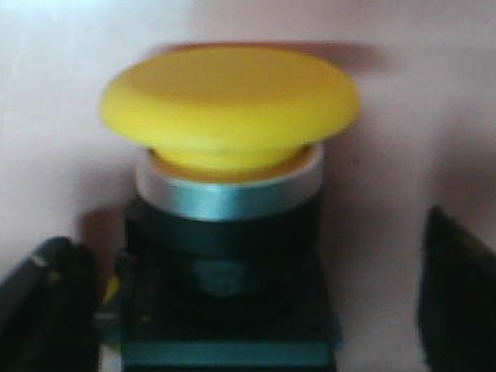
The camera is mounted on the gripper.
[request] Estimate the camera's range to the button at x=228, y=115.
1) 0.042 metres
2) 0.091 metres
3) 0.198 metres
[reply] 2
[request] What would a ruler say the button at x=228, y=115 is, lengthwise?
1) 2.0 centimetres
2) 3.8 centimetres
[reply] 2
